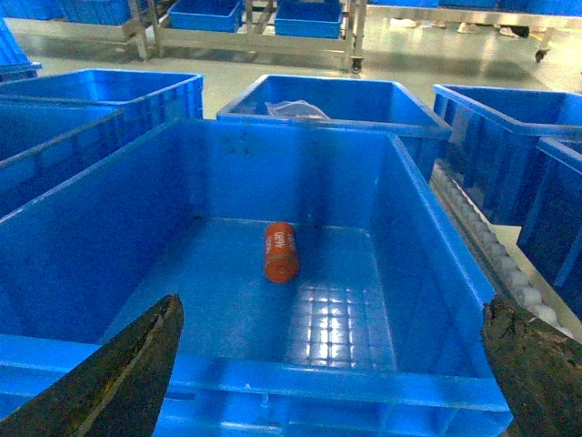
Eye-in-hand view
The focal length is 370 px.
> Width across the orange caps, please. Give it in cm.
That'd be about 4.2 cm.
